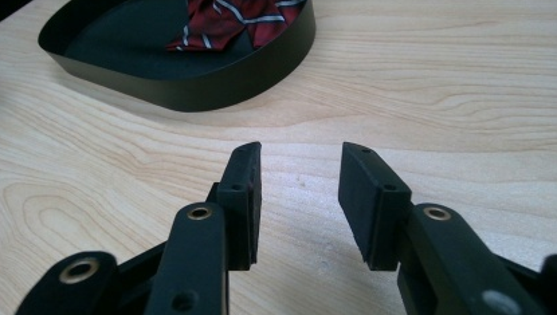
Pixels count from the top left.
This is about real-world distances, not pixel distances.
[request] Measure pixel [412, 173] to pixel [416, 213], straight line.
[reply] 3.1 inches
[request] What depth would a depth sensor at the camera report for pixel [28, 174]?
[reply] 8.3 inches
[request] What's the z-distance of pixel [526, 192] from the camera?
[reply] 4.8 inches
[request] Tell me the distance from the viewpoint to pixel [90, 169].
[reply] 7.8 inches
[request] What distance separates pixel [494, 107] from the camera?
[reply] 5.8 inches
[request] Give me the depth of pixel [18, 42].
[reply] 14.9 inches
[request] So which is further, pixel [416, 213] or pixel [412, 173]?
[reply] Pixel [412, 173]
